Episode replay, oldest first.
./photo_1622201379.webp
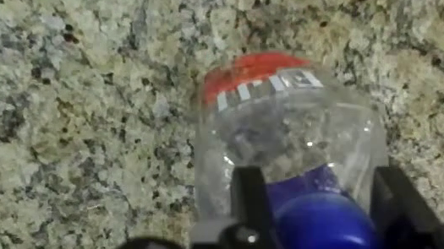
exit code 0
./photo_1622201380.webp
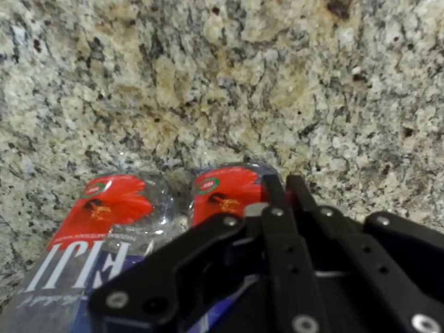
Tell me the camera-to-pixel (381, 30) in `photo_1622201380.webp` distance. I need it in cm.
That's 19.1cm.
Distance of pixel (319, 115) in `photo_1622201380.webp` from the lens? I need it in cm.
The depth is 21.5cm.
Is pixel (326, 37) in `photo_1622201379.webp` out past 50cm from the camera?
no
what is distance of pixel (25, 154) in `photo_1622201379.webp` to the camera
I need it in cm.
Its depth is about 34.3cm.
